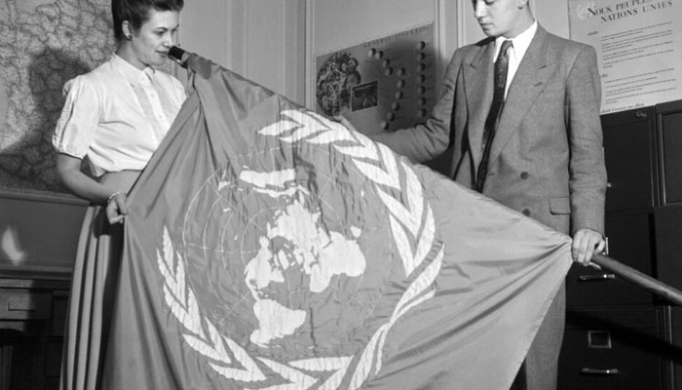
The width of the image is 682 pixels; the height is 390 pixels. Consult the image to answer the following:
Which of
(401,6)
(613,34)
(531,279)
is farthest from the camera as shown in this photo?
(401,6)

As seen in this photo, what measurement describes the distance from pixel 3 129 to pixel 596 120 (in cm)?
274

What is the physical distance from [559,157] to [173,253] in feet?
4.01

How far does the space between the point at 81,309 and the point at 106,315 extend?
0.08m

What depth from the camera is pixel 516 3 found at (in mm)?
3123

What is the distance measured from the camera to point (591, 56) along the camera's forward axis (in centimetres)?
303

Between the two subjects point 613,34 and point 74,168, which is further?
point 613,34

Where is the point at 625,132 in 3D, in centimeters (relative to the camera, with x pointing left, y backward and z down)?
(-105, -350, -23)

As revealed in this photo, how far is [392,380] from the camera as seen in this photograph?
2.70 metres

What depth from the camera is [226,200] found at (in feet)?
9.50

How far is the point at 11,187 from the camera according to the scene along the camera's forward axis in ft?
14.2

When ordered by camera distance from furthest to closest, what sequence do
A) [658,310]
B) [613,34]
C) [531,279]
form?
[613,34] > [658,310] > [531,279]

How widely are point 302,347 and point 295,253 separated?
0.28 m

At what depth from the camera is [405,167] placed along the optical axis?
2916 mm

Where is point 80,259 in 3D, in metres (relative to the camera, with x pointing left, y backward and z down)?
(0.79, -2.88, 0.20)

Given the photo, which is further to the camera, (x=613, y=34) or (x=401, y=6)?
(x=401, y=6)

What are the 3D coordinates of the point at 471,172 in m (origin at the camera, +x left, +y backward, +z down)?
(-0.43, -3.11, -0.08)

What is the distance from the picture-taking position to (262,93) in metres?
3.02

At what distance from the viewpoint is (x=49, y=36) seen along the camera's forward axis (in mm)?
4531

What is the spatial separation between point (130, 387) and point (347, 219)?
0.79 m

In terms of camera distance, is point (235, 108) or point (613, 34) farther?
point (613, 34)

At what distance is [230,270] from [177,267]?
16 cm

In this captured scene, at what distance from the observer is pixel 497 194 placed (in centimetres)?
302
